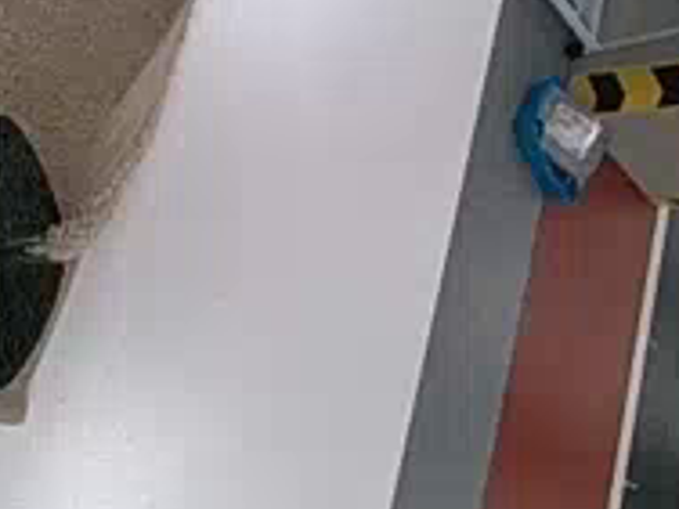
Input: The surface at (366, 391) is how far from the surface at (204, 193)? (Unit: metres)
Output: Estimated: 0.150 m.
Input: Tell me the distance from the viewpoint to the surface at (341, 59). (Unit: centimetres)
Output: Close to 41.6 cm.
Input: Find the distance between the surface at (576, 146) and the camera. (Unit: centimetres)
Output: Somewhere near 213.5 cm.
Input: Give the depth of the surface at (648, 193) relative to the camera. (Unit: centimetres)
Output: It's roughly 283.0 cm from the lens.
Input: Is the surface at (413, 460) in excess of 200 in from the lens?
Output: no
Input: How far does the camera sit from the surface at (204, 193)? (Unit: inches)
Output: The surface at (204, 193) sits about 13.9 in away.
